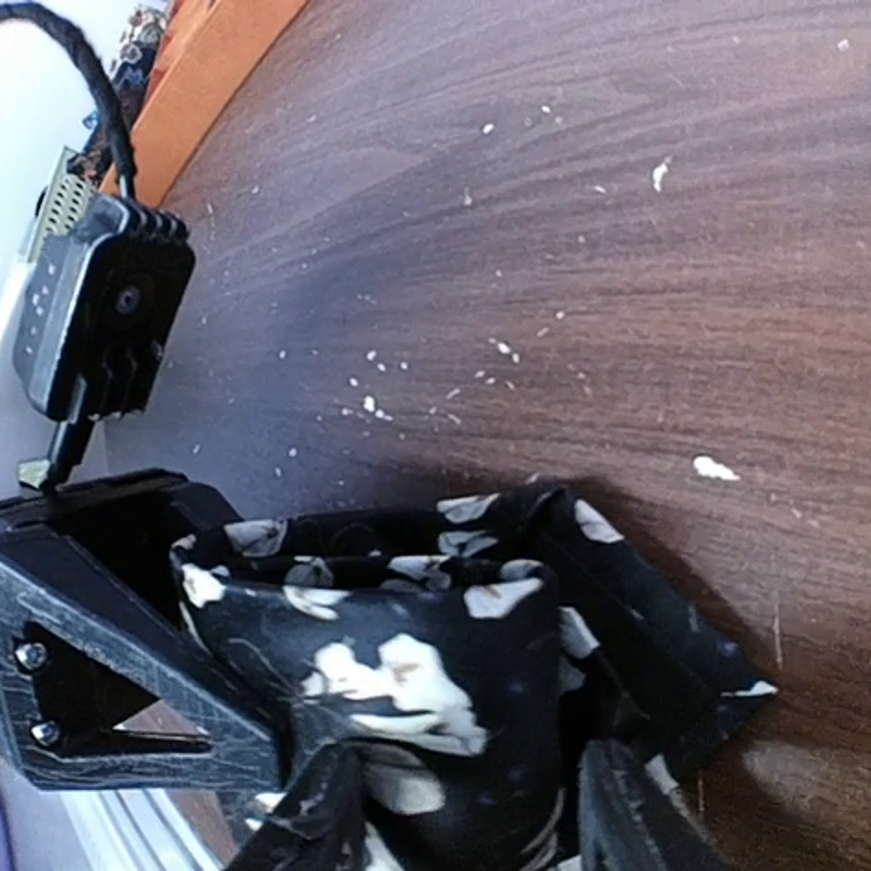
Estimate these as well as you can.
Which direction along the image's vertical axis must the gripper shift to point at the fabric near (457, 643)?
Up.

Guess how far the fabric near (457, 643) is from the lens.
About 8.4 cm.

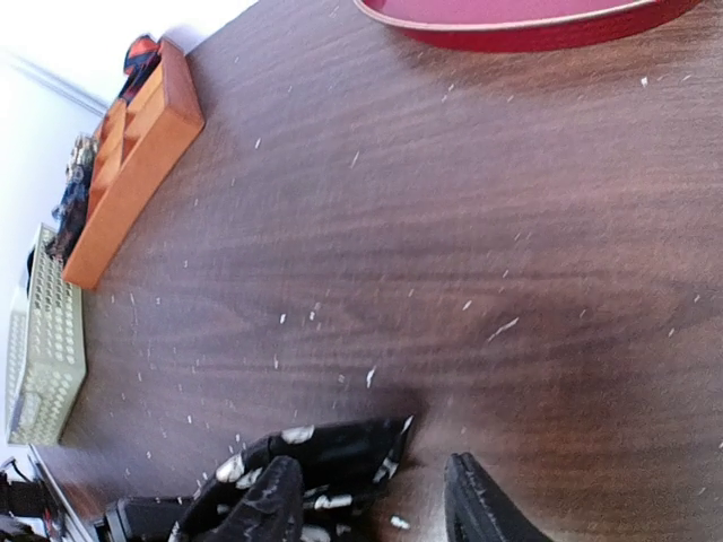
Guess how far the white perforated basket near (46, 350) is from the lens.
About 32.6 cm.

